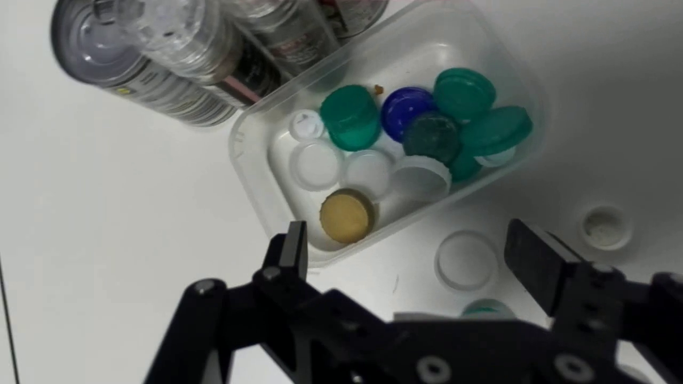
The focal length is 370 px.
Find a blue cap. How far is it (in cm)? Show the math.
Location: (408, 102)
Opposite edges: (384, 129), (425, 90)
Span in the image = √((425 − 384)² + (129 − 90)²) = 57 px
True span ≈ 3.9 cm
Distance = focal length × true span / span in the image = 370 × 3.9 / 57 = 25.3 cm
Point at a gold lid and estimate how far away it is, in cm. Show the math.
Location: (347, 211)
Opposite edges: (320, 216), (374, 216)
Span in the image = 374 − 320 = 54 px
True span ≈ 3.8 cm
Distance = focal length × true span / span in the image = 370 × 3.8 / 54 = 26.0 cm
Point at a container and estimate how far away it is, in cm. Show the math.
Location: (459, 43)
Opposite edges: (257, 214), (512, 55)
Span in the image = √((512 − 257)² + (214 − 55)²) = 301 px
True span ≈ 20.7 cm
Distance = focal length × true span / span in the image = 370 × 20.7 / 301 = 25.4 cm
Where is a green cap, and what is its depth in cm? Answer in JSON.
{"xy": [499, 129], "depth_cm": 21.6}
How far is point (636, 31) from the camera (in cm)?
23.7
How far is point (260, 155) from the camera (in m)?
0.29
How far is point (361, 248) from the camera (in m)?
0.24
